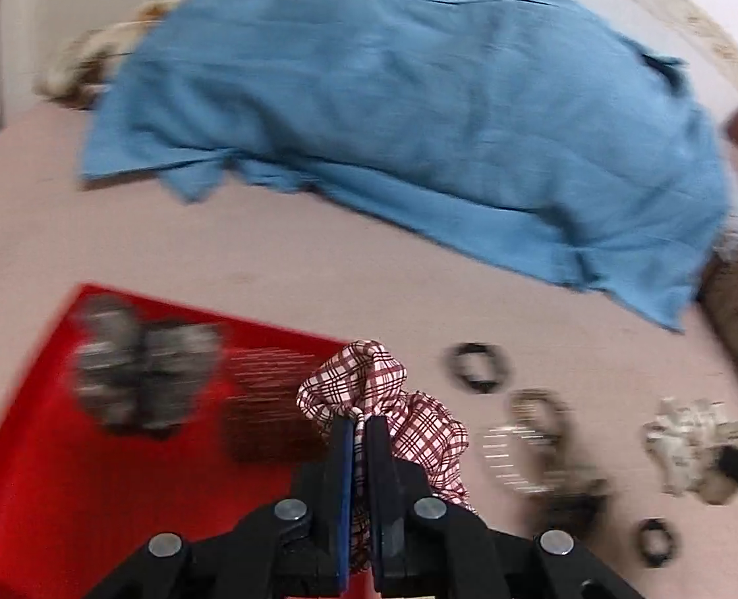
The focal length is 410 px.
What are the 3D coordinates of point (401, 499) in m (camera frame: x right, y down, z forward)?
(0.007, 0.042, 0.077)

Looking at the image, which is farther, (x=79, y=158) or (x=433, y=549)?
(x=79, y=158)

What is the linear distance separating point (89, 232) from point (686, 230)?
846 mm

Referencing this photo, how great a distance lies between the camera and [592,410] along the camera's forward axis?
1.161 feet

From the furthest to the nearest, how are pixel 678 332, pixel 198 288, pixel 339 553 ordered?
pixel 678 332
pixel 198 288
pixel 339 553

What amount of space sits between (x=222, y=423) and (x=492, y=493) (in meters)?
0.198

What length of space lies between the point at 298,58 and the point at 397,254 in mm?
289

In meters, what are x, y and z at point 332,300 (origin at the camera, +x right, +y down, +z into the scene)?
(-0.033, 0.001, 0.364)

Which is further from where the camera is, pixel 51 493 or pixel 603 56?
pixel 603 56

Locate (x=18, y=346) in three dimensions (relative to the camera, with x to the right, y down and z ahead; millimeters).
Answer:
(-273, 31, 226)

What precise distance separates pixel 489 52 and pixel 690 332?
0.564 m

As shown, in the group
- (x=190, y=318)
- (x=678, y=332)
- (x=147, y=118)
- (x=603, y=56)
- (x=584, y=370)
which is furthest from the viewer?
(x=678, y=332)

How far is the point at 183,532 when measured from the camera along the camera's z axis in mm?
183

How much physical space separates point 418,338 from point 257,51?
429mm

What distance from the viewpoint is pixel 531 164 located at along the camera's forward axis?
18.64 inches

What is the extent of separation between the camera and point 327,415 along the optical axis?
0.130m

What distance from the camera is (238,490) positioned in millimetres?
213

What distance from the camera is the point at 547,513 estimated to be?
0.255 metres

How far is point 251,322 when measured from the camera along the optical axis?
0.888 feet

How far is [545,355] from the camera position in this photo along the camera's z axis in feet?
1.285

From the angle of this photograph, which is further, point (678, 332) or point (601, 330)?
point (678, 332)

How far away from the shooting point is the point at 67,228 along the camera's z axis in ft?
1.082

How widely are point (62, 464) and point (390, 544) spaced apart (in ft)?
0.764
